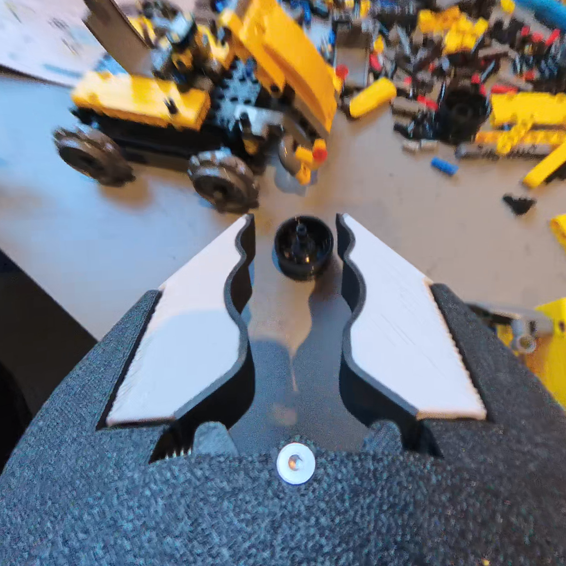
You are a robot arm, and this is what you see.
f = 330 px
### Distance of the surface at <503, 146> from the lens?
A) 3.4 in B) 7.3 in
B) 7.3 in

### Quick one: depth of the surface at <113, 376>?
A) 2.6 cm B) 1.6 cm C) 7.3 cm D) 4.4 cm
C) 7.3 cm

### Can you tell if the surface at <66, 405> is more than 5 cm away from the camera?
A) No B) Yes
B) Yes

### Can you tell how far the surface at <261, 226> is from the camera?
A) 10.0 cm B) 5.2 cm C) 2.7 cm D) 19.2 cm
D) 19.2 cm

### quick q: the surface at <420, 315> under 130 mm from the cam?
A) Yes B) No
A) Yes

